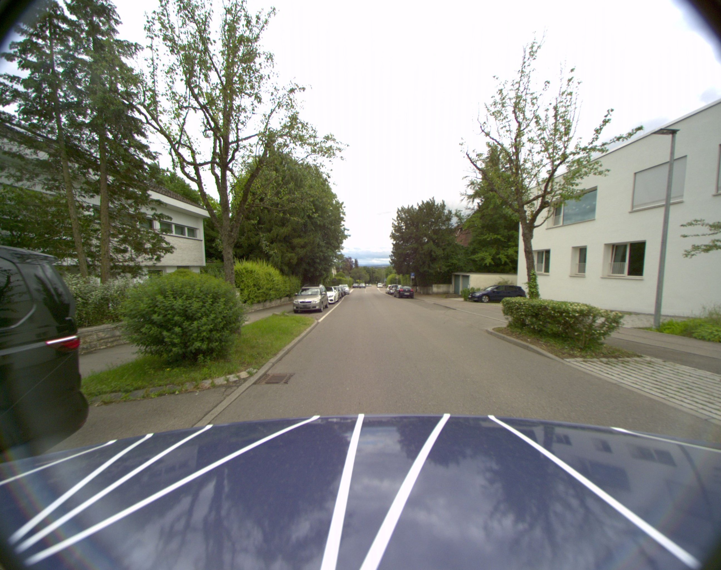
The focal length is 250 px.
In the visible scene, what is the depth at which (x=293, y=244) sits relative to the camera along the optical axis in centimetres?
2110

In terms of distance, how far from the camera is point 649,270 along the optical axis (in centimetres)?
1198

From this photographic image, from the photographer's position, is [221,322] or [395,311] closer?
[221,322]

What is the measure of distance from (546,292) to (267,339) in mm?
20136

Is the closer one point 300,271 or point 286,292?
point 286,292

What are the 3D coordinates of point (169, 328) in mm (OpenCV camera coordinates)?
(-2939, 626, 3866)

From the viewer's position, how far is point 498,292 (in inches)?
773

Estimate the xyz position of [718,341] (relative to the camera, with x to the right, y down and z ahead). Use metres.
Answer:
(8.82, 1.33, 6.26)

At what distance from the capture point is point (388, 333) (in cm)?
840

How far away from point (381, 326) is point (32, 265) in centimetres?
1273

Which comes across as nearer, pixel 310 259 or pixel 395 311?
pixel 395 311

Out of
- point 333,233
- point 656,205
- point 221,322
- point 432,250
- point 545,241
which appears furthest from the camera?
point 432,250

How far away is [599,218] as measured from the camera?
1444 cm

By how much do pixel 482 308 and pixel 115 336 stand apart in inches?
648

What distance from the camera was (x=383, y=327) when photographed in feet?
30.9

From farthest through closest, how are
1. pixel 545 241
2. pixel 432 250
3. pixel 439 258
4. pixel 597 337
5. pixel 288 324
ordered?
pixel 432 250, pixel 439 258, pixel 545 241, pixel 288 324, pixel 597 337

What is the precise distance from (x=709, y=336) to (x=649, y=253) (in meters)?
7.80

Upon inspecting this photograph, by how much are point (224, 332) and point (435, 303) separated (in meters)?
17.8

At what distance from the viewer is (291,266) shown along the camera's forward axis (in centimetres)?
2024

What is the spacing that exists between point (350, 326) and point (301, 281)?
1519 cm

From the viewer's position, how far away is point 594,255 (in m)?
14.8

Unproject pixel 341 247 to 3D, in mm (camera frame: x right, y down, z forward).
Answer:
(-2278, -4418, 27803)

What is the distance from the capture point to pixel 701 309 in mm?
10154
